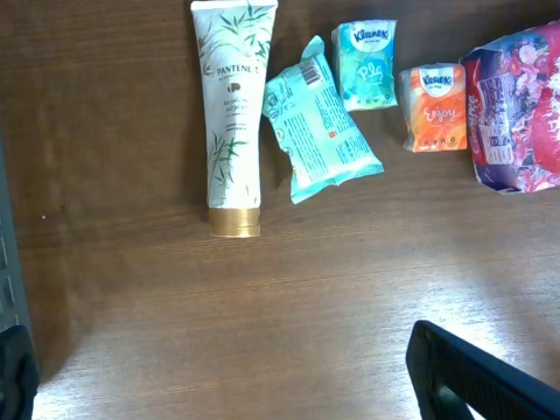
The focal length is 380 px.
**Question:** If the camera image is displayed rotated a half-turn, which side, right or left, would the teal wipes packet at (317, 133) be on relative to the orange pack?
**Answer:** right

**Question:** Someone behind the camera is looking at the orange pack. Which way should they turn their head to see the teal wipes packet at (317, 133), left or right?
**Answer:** left

